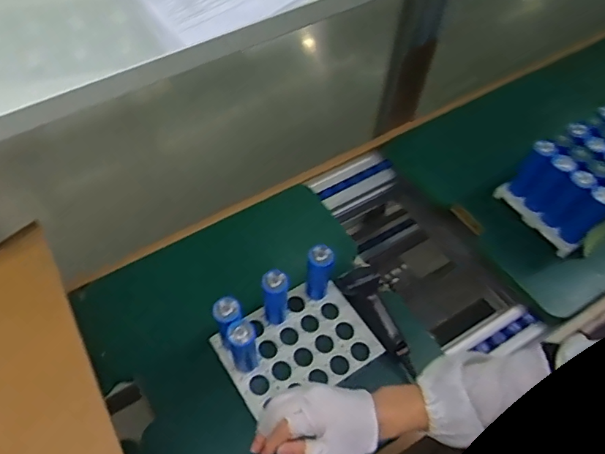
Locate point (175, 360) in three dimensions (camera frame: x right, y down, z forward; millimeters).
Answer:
(-213, 224, 811)

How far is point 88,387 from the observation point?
0.552m

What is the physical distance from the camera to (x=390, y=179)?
1139 mm

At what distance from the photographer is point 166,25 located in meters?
0.474

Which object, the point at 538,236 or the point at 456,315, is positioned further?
the point at 456,315

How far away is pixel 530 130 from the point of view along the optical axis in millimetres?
1537

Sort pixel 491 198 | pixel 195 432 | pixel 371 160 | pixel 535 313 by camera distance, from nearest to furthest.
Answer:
pixel 195 432, pixel 535 313, pixel 491 198, pixel 371 160

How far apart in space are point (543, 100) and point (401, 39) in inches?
20.59

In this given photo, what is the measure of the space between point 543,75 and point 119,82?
1208 millimetres

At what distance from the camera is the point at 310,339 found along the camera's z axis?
0.838 meters

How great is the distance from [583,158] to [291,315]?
1.875 feet

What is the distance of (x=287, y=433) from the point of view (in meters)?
0.517

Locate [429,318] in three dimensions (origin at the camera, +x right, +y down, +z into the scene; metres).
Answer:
(0.345, 0.251, 1.389)

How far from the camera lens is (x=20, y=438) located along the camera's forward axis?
1.691ft

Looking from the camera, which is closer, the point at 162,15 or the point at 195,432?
the point at 162,15

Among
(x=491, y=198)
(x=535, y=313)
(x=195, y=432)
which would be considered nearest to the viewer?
(x=195, y=432)

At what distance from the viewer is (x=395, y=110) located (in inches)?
56.52

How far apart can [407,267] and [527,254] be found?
0.540 meters

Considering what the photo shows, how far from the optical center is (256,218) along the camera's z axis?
926 mm

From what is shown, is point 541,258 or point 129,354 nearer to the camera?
point 129,354

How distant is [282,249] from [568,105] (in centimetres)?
96.3

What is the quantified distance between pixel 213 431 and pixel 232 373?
105 mm

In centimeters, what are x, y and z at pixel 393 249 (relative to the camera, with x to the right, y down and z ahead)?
(27.4, 6.8, 152.0)
